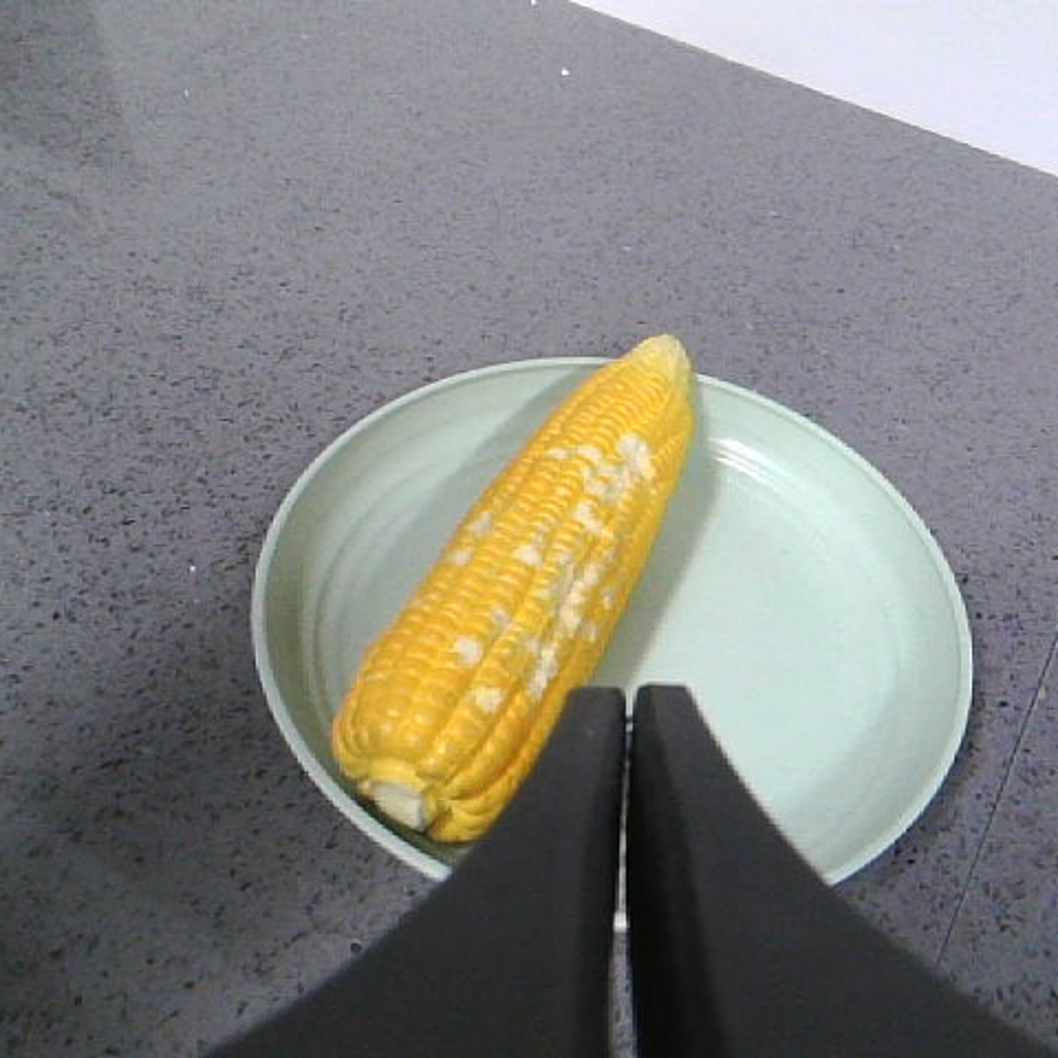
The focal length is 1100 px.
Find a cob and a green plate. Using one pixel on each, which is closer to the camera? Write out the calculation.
Cob: at (452, 704), depth ≈ 24.7 cm
Green plate: at (796, 596), depth ≈ 32.4 cm
Depths: 24.7 < 32.4
Answer: cob
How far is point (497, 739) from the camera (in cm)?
25.0
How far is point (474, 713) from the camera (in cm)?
24.7
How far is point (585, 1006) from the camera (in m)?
0.063
